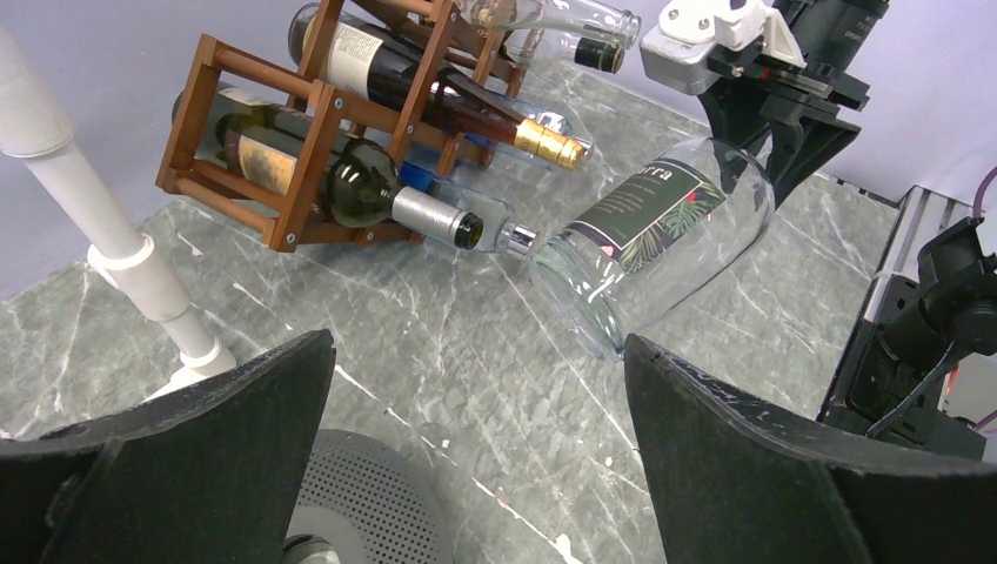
A gripper sweeps horizontally across the image from the left edge to the right edge. Which does it pass first, the dark grey perforated disc seen at (361,482) or the silver cap seen at (528,232)?
=> The dark grey perforated disc.
Suppose the dark grey perforated disc seen at (361,482) is centered in the frame; which way should the camera turn to center the silver cap seen at (528,232) instead, right or left?
=> Right.
In pixel coordinates where y counts downward from the top row, which of the silver cap seen at (528,232) or the dark grey perforated disc seen at (361,482) has the larger y value?
=> The dark grey perforated disc.
